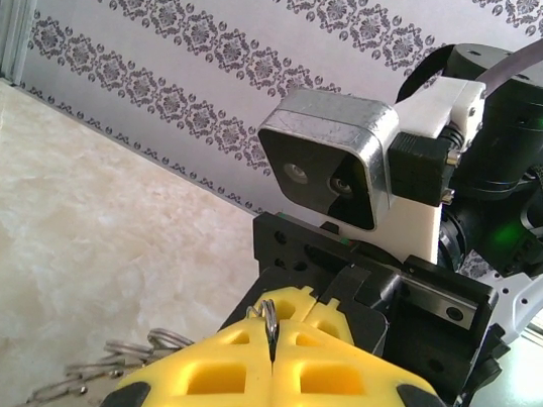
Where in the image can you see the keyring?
(75, 380)

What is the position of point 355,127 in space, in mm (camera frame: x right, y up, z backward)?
(25, 23, -119)

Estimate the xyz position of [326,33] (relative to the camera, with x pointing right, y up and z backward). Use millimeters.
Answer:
(87, 267, -619)

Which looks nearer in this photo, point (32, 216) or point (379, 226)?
point (379, 226)

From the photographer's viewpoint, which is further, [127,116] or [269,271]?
[127,116]

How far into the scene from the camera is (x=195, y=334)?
1.370 feet

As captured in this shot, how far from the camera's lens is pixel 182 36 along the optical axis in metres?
0.651

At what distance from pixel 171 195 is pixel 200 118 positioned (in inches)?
6.91

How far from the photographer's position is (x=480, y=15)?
58.0 centimetres

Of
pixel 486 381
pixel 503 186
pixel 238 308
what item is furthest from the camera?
pixel 486 381

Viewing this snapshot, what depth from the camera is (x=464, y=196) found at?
21.4 centimetres

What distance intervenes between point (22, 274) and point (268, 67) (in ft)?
1.529

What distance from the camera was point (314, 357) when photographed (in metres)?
0.074

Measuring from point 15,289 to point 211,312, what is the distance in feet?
0.641

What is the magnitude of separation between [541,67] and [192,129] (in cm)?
60.2

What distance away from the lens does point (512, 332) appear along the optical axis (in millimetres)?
399

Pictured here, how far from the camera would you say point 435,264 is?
15.7 cm

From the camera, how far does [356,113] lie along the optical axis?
0.123 metres
